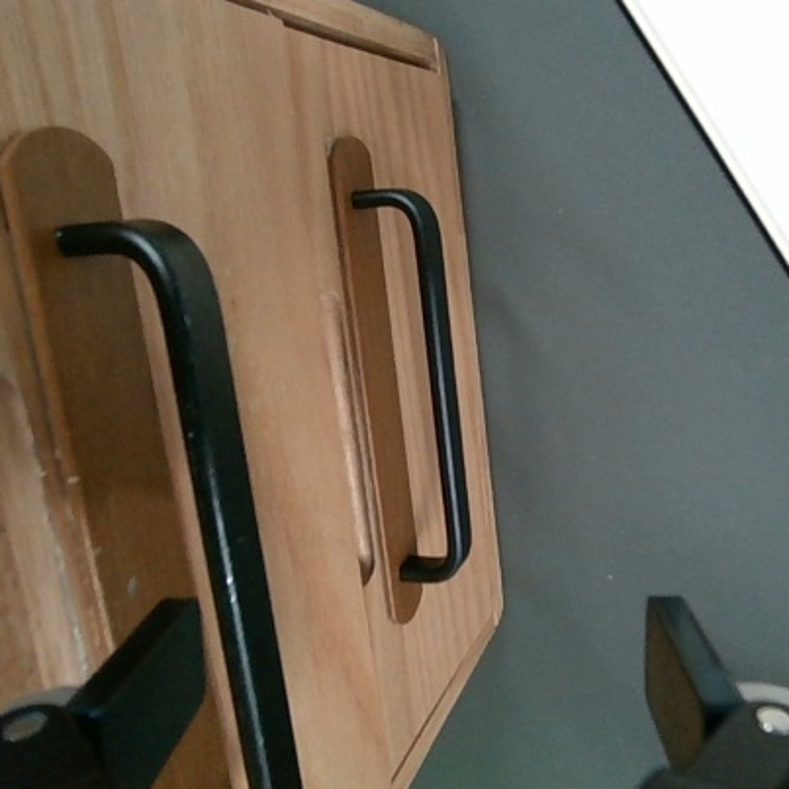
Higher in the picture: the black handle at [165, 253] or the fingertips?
The black handle at [165, 253] is higher in the picture.
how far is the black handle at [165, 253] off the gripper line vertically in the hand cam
Move 73 millimeters up.
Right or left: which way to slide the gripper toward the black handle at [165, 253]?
The black handle at [165, 253]? left.
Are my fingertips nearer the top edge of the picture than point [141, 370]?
No.
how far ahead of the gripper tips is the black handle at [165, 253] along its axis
15 millimeters in the pointing direction.
